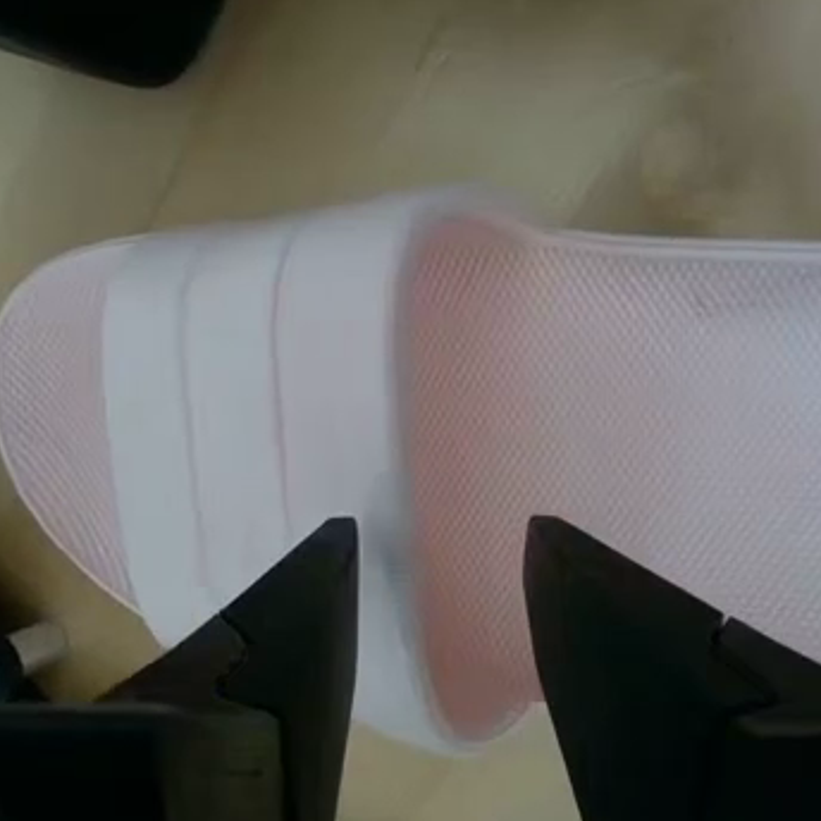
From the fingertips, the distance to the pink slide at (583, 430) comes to 5.2 cm.
